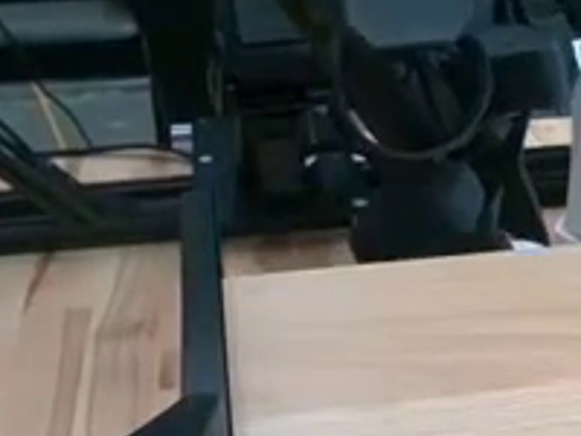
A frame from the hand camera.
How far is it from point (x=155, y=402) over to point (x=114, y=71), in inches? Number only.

24

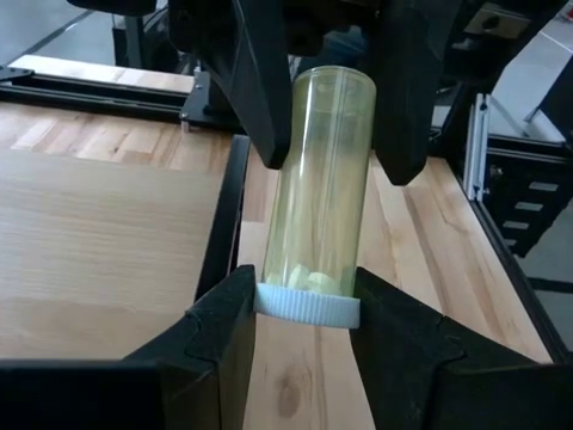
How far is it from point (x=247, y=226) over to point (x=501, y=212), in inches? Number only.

19

